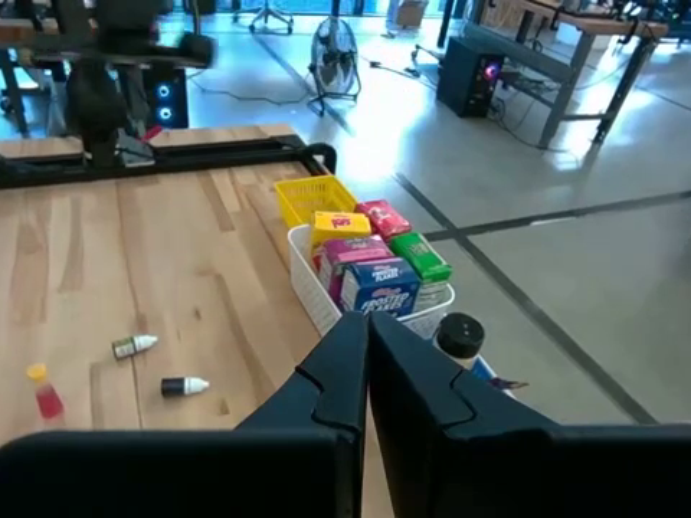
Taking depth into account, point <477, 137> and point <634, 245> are 1.28 m apart.
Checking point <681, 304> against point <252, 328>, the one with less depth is point <252, 328>.
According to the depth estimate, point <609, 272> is 2.24 m from the camera.
